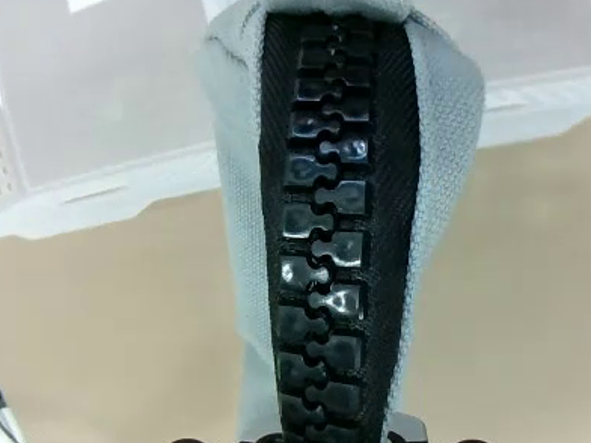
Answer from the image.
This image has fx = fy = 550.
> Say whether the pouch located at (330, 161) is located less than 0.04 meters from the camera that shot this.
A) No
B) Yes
A)
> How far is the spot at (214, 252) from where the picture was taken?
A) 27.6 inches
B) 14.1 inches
B)
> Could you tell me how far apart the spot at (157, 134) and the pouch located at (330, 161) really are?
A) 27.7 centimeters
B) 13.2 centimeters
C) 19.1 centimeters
A)
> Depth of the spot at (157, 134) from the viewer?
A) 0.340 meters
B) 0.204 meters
A)
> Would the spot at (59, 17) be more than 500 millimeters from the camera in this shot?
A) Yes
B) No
B)
